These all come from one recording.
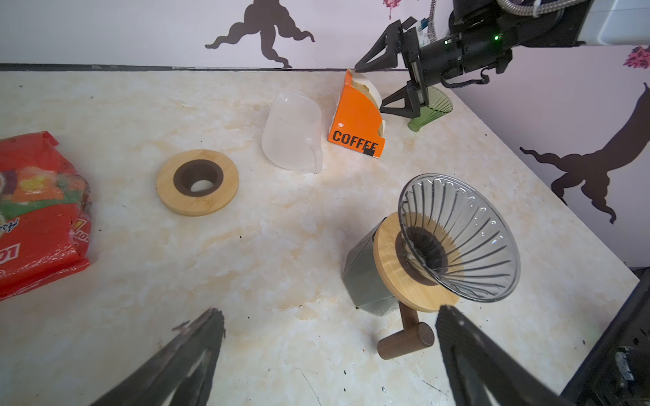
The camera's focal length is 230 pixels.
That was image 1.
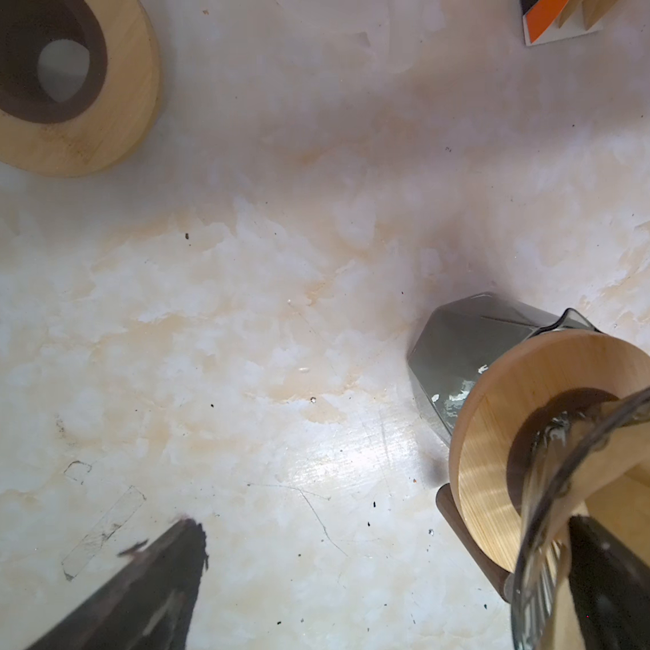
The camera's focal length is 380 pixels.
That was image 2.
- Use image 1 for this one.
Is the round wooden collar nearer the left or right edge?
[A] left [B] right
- A
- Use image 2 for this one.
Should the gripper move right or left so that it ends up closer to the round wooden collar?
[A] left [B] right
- B
